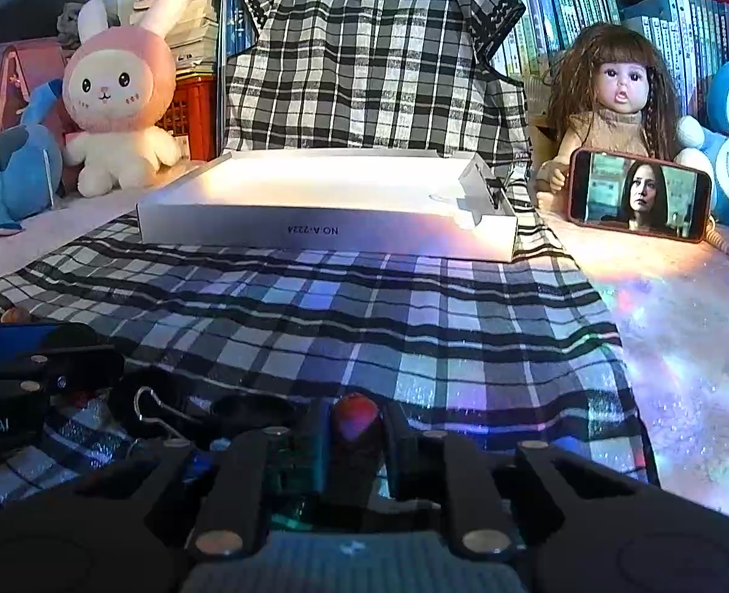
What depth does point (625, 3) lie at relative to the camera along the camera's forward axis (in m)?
0.538

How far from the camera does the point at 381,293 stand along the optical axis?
281 mm

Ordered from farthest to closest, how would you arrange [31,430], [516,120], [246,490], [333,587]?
1. [516,120]
2. [31,430]
3. [246,490]
4. [333,587]

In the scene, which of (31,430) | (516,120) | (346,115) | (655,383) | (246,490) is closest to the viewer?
(246,490)

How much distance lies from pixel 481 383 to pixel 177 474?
16.3 cm

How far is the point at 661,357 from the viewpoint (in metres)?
0.222

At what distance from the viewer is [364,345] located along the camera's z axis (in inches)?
9.13

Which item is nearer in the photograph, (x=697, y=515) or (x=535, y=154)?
(x=697, y=515)

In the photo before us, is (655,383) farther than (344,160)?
No

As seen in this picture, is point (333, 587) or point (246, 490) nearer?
point (333, 587)

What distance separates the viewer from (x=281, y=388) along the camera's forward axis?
201 mm

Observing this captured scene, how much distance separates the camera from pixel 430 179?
0.509 m

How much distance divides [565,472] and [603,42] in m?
0.496

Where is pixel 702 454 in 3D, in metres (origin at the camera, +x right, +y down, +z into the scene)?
(0.153, 0.071, 0.156)

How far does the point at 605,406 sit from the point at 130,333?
0.815 ft

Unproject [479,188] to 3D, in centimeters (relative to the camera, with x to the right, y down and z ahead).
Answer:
(11.7, -11.0, 44.6)

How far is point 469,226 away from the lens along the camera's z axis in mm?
322

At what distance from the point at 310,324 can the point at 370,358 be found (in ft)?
0.142

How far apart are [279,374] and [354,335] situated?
1.89 inches

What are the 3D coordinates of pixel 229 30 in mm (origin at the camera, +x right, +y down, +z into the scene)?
(-192, -384, 560)

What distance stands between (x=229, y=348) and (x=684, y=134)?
0.526 meters

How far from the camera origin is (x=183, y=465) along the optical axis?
0.253 feet

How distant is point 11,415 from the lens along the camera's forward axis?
104 millimetres
